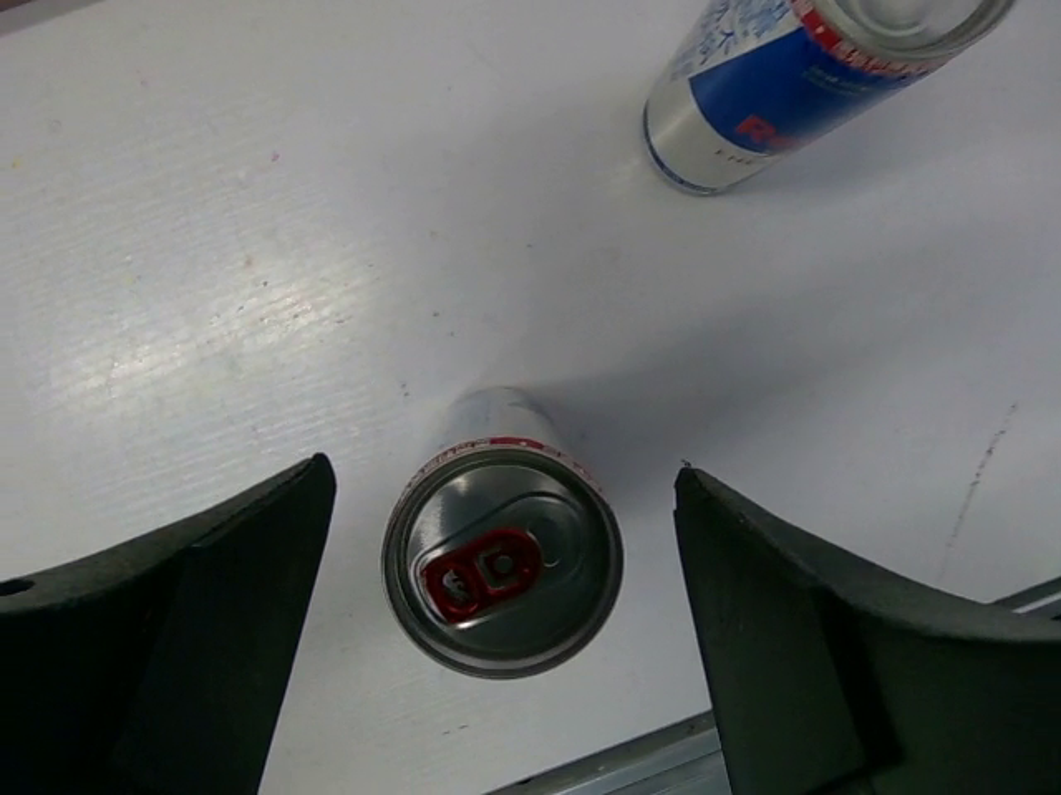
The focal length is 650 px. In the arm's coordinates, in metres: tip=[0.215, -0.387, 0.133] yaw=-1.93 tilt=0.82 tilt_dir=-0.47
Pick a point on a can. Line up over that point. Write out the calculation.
Can: at (503, 545)
Spot straight below the gripper: (502, 478)
Error right in the picture ≈ -0.001 m
Error up in the picture ≈ -0.012 m
Picture right, in the arm's axes = (cos(yaw), sin(yaw)) = (cos(-1.93), sin(-1.93)) = (-0.352, -0.936)
Picture up, in the arm's axes = (-sin(yaw), cos(yaw)) = (0.936, -0.352)
Move = error right × picture right + error up × picture up = -0.001 × (-0.352, -0.936) + (-0.012) × (0.936, -0.352) = (-0.011, 0.005) m
Goal = tip + move = (0.215, -0.387) + (-0.011, 0.005) = (0.204, -0.382) m
Distance to move = √((-0.011)² + 0.005²) = 0.012 m
Already lined up (within 0.02 m)? 0.012 < 0.02, so yes
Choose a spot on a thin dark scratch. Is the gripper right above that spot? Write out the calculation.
Thin dark scratch: at (1007, 421)
Spot straight below the gripper: (502, 478)
Error right in the picture ≈ 0.230 m
Error up in the picture ≈ 0.002 m
Picture right, in the arm's axes = (cos(yaw), sin(yaw)) = (cos(-1.93), sin(-1.93)) = (-0.352, -0.936)
Picture up, in the arm's axes = (-sin(yaw), cos(yaw)) = (0.936, -0.352)
Move = error right × picture right + error up × picture up = 0.230 × (-0.352, -0.936) + 0.002 × (0.936, -0.352) = (-0.079, -0.216) m
Goal = tip + move = (0.215, -0.387) + (-0.079, -0.216) = (0.136, -0.603) m
Distance to move = √((-0.079)² + (-0.216)²) = 0.230 m
Lined up (within 0.02 m)? 0.230 ≥ 0.02, so no
